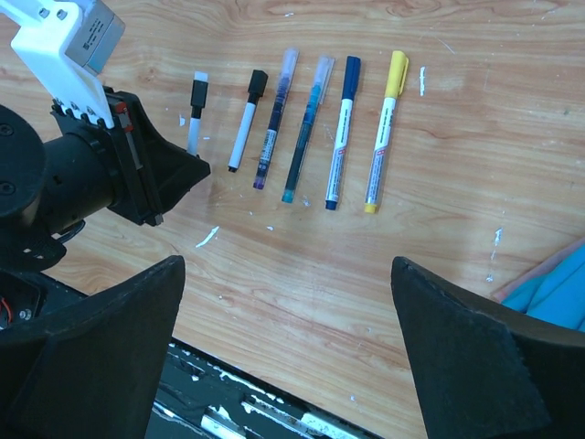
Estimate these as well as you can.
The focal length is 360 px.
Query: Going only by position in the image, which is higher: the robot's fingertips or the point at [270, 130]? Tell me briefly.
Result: In the image, the point at [270, 130] appears higher than the robot's fingertips.
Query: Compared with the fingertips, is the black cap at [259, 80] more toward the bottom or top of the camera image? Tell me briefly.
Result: The black cap at [259, 80] is closer to the top edge than the fingertips.
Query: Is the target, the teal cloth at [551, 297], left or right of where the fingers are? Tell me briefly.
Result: The teal cloth at [551, 297] is positioned to the gripper's right.
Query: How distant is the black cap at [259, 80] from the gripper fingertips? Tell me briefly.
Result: Straight-line range from the fingertips to the black cap at [259, 80]: 0.256 m.
